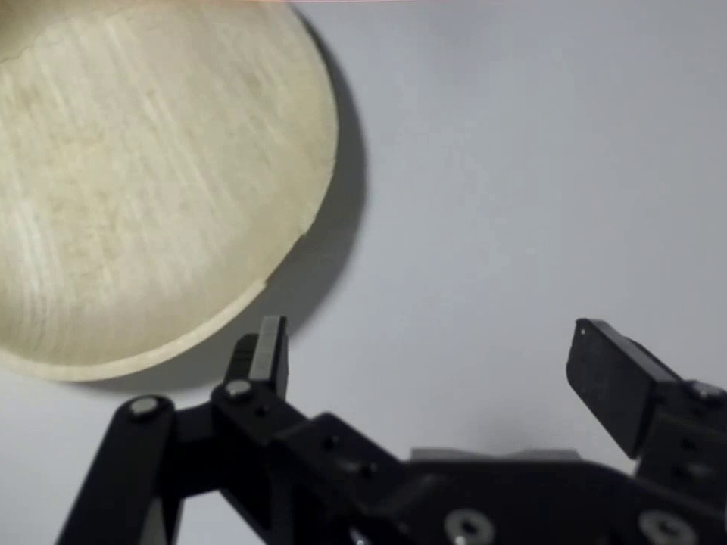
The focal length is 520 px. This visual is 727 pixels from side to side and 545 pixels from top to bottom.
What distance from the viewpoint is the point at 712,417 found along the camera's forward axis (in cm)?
11.0

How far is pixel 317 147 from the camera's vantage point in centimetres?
26.3

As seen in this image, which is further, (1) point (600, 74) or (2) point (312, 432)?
(1) point (600, 74)

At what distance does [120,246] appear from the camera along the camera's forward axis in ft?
0.90

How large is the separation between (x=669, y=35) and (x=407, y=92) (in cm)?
13.6

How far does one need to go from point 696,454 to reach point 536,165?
0.20 metres

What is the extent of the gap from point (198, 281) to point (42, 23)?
7.33 inches

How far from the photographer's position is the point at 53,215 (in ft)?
0.92

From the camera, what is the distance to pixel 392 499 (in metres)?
0.08

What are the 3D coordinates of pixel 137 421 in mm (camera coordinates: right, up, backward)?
(-45, -30, -100)

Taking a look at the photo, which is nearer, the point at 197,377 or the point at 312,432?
the point at 312,432

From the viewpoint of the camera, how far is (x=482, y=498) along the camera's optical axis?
78 millimetres

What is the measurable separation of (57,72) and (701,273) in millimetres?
361

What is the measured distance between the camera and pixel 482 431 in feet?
0.84

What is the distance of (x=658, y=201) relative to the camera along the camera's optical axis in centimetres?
26.7

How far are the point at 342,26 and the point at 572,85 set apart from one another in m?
0.13

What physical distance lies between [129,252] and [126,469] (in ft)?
0.70

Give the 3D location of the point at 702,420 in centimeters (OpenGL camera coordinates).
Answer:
(6.7, -3.0, -10.9)

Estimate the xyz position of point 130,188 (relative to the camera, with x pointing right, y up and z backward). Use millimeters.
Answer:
(-130, 47, -281)

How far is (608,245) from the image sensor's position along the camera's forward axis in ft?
0.87
